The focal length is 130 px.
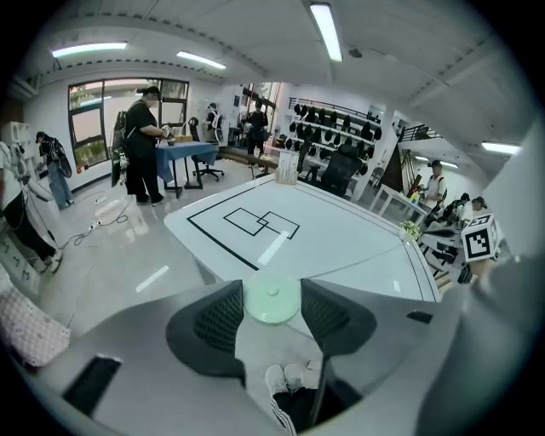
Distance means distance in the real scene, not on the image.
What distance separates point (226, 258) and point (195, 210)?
0.172m

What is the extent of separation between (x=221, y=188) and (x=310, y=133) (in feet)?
7.666

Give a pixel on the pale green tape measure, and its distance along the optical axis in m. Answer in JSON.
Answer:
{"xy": [272, 300], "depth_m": 0.085}

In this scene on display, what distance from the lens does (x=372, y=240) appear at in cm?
35.2

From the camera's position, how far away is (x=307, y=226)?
0.348 metres

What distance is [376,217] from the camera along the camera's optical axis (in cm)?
50.1

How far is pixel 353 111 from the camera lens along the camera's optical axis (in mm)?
5588

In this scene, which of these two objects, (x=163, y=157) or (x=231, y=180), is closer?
(x=163, y=157)

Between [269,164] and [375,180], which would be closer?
[269,164]

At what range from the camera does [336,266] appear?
25.0 centimetres

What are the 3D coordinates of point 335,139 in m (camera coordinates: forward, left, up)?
(2.356, -1.410, 1.709)

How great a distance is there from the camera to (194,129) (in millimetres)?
1801

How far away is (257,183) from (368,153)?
296.8 centimetres

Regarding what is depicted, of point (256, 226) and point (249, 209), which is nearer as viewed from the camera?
point (256, 226)

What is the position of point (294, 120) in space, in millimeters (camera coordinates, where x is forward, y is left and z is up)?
(2607, -559, 2325)

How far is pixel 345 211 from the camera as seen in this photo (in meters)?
0.474

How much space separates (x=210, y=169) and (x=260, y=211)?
260.7cm

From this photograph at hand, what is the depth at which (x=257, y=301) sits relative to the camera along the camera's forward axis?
0.085 m
